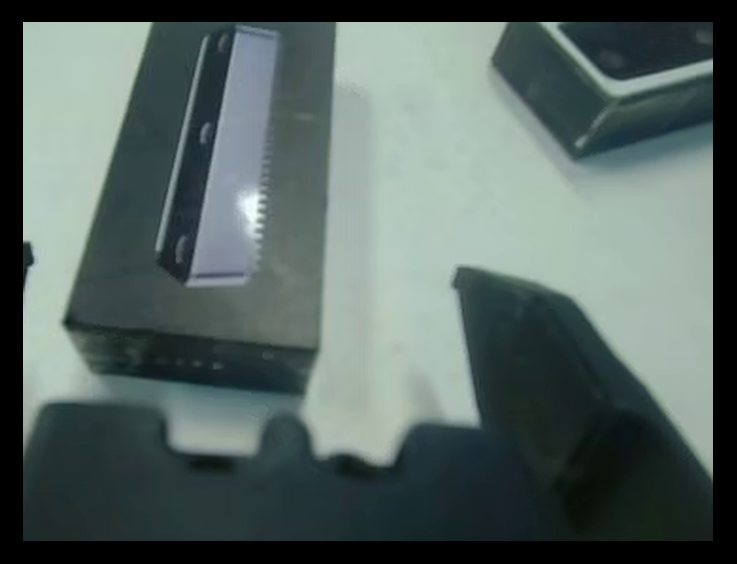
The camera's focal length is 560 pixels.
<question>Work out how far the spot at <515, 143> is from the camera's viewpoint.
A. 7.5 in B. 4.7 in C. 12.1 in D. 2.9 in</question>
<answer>A. 7.5 in</answer>
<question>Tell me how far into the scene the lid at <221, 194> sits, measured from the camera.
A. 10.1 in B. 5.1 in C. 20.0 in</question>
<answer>B. 5.1 in</answer>
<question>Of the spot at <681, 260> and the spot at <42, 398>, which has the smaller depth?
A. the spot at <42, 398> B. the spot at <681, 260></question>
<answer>A. the spot at <42, 398></answer>
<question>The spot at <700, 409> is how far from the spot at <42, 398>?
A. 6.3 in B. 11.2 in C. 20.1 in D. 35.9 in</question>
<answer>A. 6.3 in</answer>
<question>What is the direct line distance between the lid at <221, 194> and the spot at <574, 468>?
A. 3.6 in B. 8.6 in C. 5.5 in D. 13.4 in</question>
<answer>A. 3.6 in</answer>
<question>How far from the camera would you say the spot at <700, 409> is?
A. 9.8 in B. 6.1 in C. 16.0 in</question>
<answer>B. 6.1 in</answer>
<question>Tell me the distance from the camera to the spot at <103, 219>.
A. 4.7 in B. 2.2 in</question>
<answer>A. 4.7 in</answer>
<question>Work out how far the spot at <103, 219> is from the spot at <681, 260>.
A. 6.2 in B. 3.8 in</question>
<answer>A. 6.2 in</answer>
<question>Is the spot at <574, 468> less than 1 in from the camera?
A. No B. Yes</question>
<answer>A. No</answer>
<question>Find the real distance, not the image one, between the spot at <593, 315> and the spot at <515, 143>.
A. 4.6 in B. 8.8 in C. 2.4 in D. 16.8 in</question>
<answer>C. 2.4 in</answer>
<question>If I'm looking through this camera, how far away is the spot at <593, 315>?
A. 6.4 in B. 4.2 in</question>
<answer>A. 6.4 in</answer>
